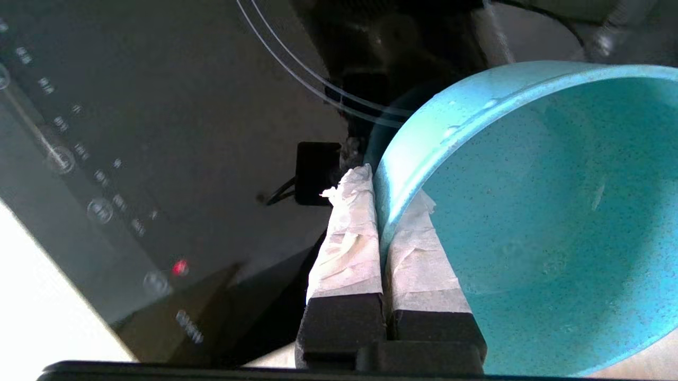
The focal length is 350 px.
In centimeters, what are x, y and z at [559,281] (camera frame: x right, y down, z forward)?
(11.2, 4.4, 17.3)

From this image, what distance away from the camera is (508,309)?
176 millimetres

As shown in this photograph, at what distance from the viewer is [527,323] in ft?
0.559

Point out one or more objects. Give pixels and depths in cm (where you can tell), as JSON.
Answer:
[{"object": "black cooktop", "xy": [132, 132]}, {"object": "teal bowl", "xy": [530, 223], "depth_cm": 17.8}]

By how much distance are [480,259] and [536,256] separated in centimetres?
2.9

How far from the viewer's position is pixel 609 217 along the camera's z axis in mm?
161

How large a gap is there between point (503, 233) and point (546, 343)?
0.055 metres

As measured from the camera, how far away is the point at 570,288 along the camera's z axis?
16.9cm

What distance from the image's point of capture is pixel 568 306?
167 millimetres

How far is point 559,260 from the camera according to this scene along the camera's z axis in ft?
0.575

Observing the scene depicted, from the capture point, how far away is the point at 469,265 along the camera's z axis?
182 millimetres

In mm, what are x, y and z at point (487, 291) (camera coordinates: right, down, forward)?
(79, 52, 184)

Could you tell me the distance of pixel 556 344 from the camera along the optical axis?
16.0 cm
